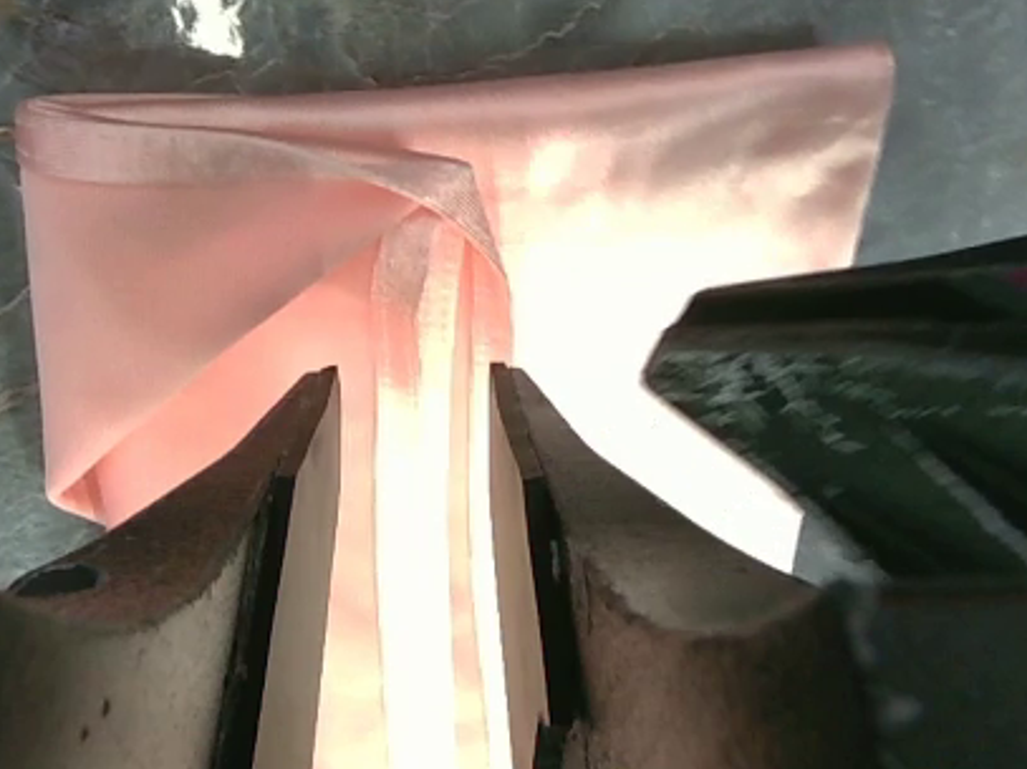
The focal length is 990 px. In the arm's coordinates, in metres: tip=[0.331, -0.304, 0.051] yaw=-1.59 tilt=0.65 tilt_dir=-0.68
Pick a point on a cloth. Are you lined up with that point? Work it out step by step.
Cloth: pixel (412, 240)
Where the gripper would land, going straight down: (331, 307)
Offset right in the picture ≈ 0.014 m
Offset up in the picture ≈ 0.011 m
Picture right, in the arm's axes = (cos(yaw), sin(yaw)) = (cos(-1.59), sin(-1.59)) = (-0.019, -1.000)
Picture up, in the arm's axes = (-sin(yaw), cos(yaw)) = (1.000, -0.019)
Move = offset right × picture right + offset up × picture up = 0.014 × (-0.019, -1.000) + 0.011 × (1.000, -0.019) = (0.011, -0.014) m
New position = tip + move = (0.331, -0.304) + (0.011, -0.014) = (0.342, -0.318) m
Length of the move = √(0.011² + (-0.014)²) = 0.018 m
Lined up (within 0.02 m)? 0.018 < 0.02, so yes
